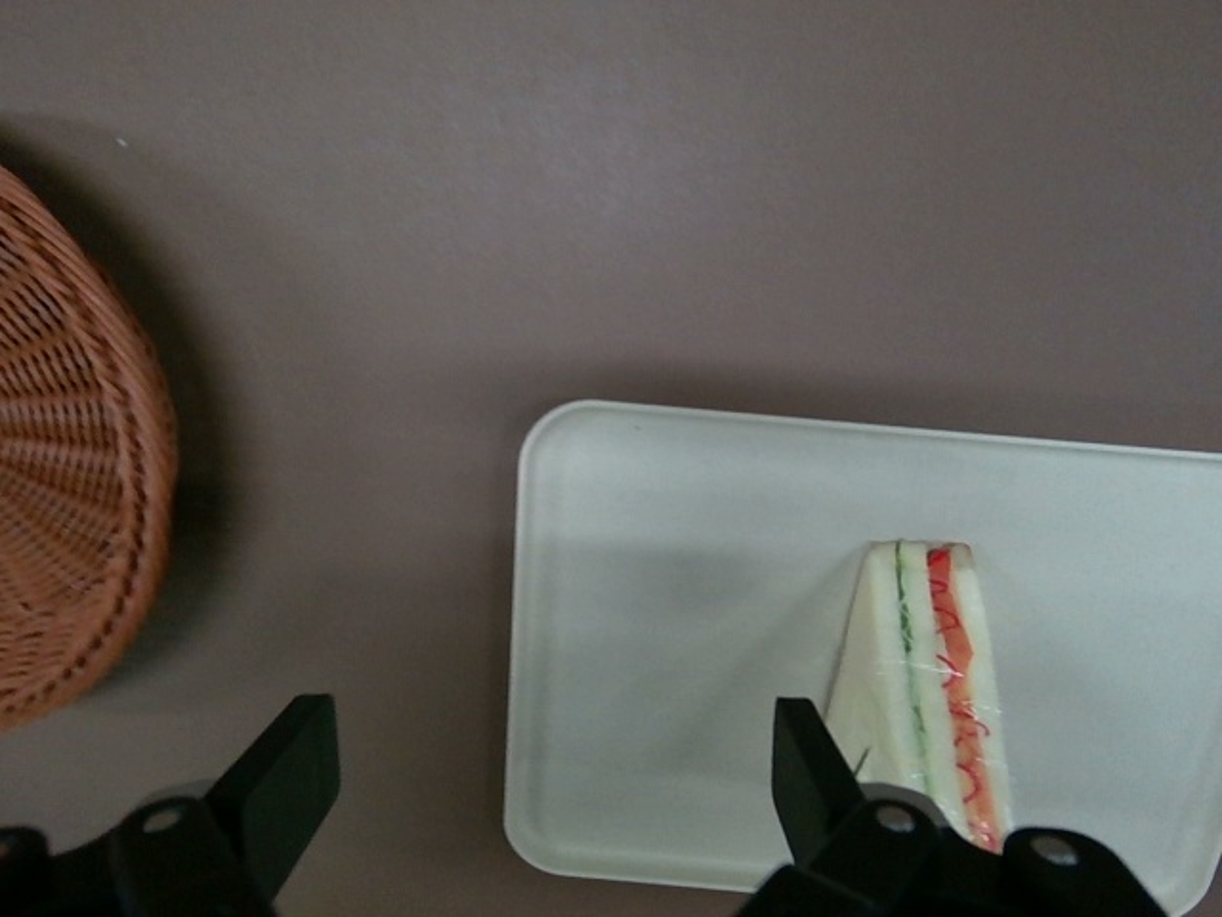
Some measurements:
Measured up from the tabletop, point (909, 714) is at 62 mm.
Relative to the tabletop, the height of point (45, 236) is 59 mm.
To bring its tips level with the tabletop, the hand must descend 196 mm.
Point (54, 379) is 15 mm above the tabletop.
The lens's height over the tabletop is 339 mm.
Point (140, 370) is 57 mm above the tabletop.
